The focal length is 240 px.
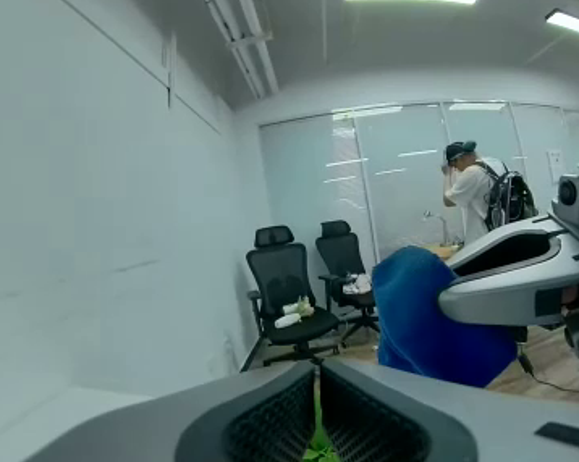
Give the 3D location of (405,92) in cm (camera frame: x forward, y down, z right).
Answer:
(233.8, -154.4, 123.9)

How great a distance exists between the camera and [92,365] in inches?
24.42

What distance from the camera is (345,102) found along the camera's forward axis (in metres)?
2.432

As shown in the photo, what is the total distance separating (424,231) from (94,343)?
2.722 metres

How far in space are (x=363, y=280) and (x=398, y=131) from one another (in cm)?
161.6

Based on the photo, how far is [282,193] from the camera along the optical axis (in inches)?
99.93

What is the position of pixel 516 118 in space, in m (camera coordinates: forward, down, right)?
(2.162, -1.446, 2.740)

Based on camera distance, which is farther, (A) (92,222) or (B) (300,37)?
(B) (300,37)

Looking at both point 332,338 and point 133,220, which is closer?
point 133,220

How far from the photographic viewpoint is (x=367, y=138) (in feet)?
7.932

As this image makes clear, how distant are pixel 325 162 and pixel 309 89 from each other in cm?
84.5

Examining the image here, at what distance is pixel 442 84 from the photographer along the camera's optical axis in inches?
89.53

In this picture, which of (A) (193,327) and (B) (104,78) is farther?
(A) (193,327)

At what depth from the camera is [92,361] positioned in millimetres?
627

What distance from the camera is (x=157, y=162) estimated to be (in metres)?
1.211

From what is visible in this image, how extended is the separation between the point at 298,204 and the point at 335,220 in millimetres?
419

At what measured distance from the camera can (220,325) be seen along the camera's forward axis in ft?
5.231

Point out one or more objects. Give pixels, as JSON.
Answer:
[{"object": "cloth", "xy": [435, 319]}, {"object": "person", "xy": [473, 183]}]
